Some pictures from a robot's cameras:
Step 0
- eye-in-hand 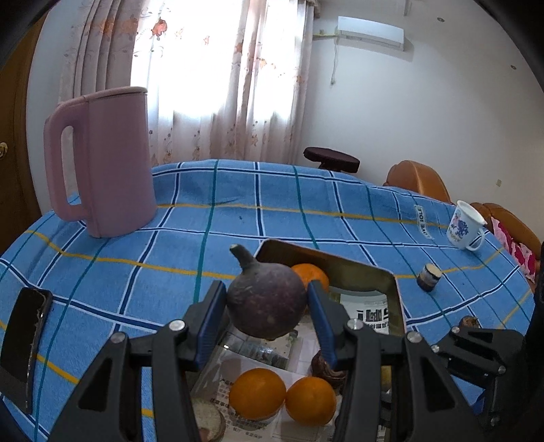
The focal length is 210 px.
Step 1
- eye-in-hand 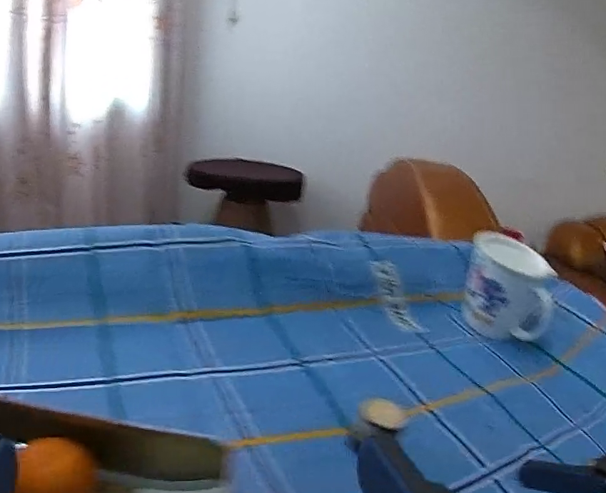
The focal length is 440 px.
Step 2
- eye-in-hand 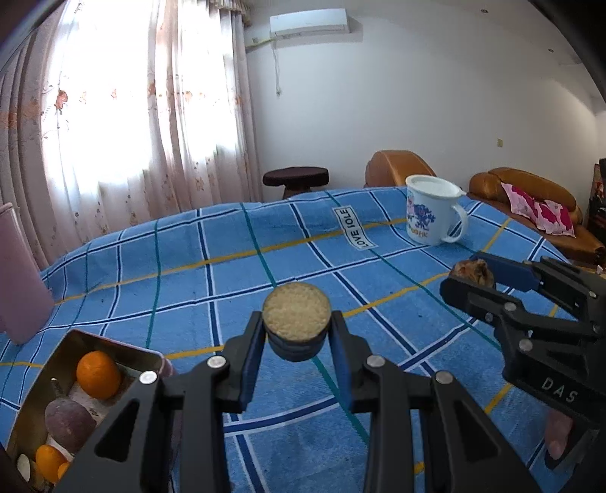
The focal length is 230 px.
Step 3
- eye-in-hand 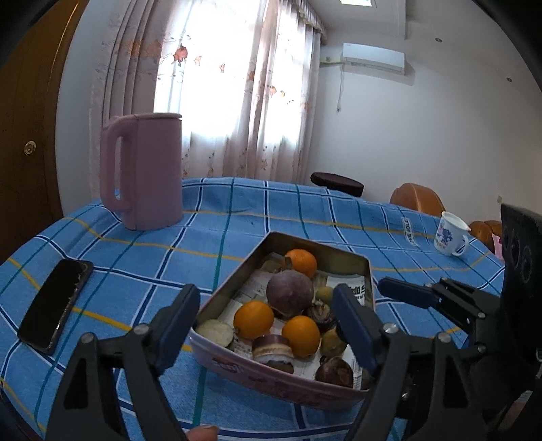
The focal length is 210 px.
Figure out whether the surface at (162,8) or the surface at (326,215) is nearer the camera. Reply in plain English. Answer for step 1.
the surface at (162,8)

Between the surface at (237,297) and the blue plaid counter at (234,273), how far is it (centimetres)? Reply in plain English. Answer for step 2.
That's roughly 4.8 cm.

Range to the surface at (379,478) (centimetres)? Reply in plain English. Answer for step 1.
Maybe 9.6 cm.

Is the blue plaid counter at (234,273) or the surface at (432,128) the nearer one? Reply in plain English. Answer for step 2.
It's the blue plaid counter at (234,273).

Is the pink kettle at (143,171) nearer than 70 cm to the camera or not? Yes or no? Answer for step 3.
Yes

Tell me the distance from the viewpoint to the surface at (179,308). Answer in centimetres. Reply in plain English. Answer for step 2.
That's 24.1 cm.

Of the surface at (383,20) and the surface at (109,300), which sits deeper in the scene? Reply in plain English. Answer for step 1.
The surface at (383,20) sits farther back.

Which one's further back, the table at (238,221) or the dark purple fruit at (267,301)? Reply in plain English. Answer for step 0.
The table is the more distant one.

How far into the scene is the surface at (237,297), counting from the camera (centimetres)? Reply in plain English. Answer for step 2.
Depth: 25.8 cm.

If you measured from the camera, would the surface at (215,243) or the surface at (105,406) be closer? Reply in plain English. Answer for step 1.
The surface at (105,406) sits closer.

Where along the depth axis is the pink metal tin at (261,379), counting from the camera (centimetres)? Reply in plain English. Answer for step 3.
I'd estimate 12.2 cm.

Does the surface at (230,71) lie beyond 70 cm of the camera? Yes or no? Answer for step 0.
Yes

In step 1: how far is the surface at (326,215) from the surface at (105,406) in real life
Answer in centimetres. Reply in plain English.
Roughly 240.6 cm.

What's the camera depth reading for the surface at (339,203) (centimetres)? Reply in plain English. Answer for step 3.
47.6 cm, roughly.

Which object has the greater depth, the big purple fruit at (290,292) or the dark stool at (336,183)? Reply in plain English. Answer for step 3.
The dark stool lies farther out.

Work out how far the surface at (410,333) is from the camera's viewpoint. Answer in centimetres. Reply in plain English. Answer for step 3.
The camera is 18.9 cm from the surface at (410,333).

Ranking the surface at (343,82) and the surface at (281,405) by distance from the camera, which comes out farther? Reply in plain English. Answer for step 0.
That would be the surface at (343,82).

